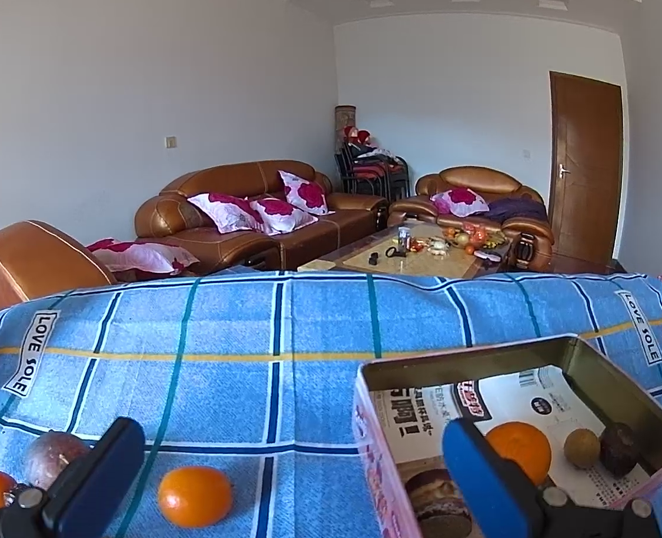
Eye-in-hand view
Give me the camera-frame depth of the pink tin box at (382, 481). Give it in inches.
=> The pink tin box at (382, 481) sits about 5.8 inches away.
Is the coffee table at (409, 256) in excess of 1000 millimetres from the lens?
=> yes
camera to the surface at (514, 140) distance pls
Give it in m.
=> Approximately 3.475 metres.
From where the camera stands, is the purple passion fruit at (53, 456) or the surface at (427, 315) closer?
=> The purple passion fruit at (53, 456) is nearer the lens.
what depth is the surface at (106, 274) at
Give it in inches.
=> 34.5 inches.
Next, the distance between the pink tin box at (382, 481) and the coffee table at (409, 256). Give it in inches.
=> It's about 62.0 inches.
